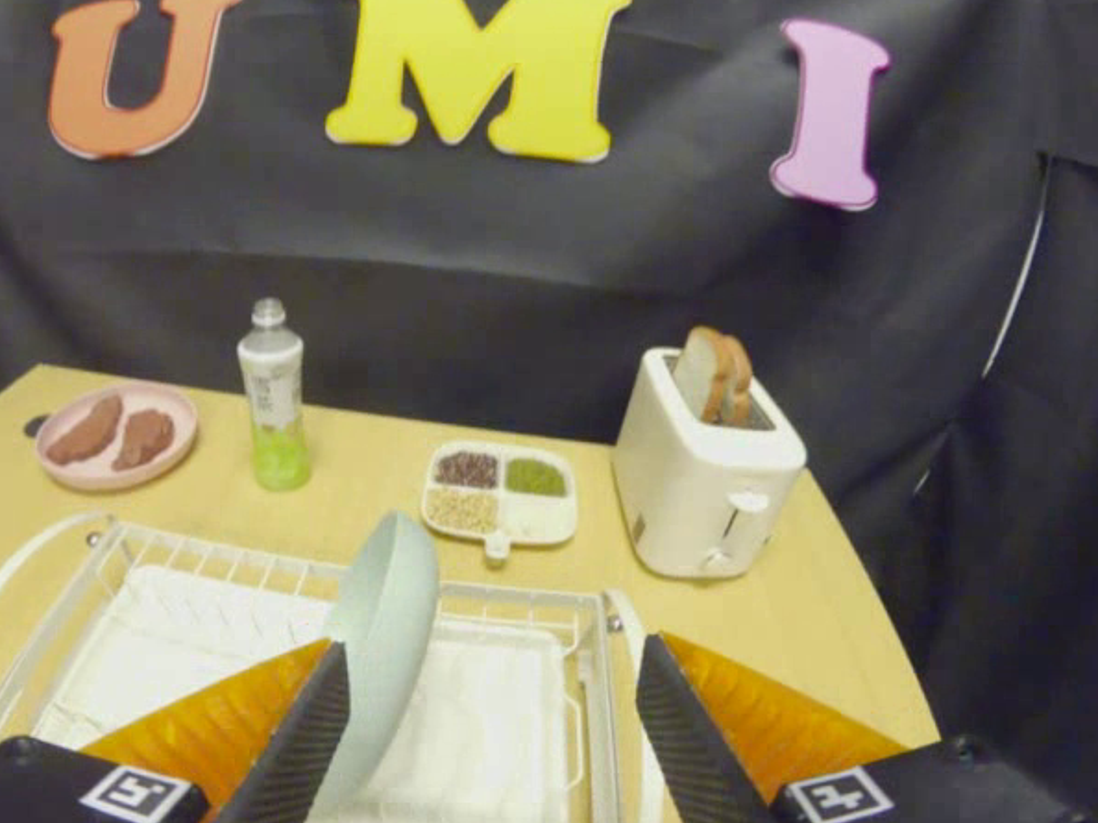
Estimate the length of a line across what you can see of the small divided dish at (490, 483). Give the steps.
True size ≈ 16.4 cm
Opposite edges: (424, 483), (575, 502)
Size in pixels = √((575 - 424)² + (502 - 483)²) = 152 px
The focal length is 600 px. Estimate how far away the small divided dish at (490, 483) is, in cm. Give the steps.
Depth = focal length × true size / size in pixels = 600 × 16.4 / 152 = 64.7 cm
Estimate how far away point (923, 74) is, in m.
0.54
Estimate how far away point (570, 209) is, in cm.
69.7
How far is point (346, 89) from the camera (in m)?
0.61
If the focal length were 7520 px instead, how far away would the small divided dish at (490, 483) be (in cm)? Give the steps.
Depth = focal length × true size / size in pixels = 7520 × 16.4 / 152 = 811.4 cm
